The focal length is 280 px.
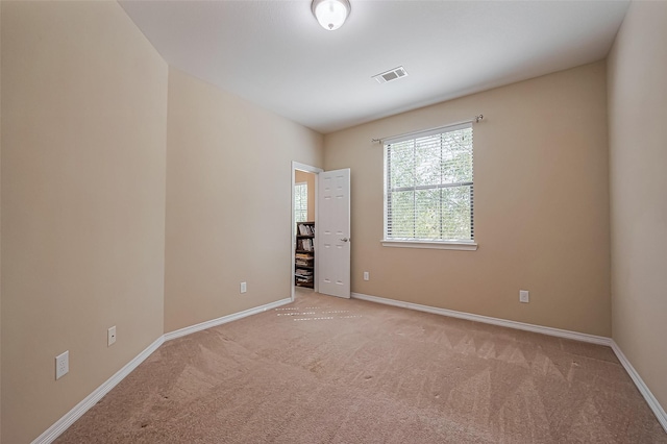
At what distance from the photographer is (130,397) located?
179cm

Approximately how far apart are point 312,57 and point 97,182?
2004 millimetres

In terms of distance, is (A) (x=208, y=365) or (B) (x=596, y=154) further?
(B) (x=596, y=154)

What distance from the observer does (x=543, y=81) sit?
288 cm

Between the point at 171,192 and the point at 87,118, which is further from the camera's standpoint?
the point at 171,192

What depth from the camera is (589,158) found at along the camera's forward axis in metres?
2.65

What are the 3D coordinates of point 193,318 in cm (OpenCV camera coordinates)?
(-145, 100, 289)

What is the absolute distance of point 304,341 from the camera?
2686 millimetres

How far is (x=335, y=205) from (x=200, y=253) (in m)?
2.14

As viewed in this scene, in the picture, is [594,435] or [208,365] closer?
[594,435]

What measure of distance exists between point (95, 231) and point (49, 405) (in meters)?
0.96

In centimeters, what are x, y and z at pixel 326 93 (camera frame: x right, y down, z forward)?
(-8, -152, 330)

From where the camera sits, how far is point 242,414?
163 centimetres

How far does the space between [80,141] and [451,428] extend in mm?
2696

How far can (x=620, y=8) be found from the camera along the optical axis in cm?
202

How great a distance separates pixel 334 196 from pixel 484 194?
213 centimetres

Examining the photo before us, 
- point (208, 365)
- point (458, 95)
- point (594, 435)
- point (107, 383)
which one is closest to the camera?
point (594, 435)

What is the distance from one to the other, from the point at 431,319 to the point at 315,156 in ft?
9.62

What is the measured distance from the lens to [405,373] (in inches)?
82.0

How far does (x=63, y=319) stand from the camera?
1.55 meters

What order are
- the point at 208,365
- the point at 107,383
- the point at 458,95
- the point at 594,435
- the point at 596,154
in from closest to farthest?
the point at 594,435
the point at 107,383
the point at 208,365
the point at 596,154
the point at 458,95

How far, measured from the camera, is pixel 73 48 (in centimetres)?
163

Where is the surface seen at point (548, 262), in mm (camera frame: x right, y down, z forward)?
(2179, 406, 2834)
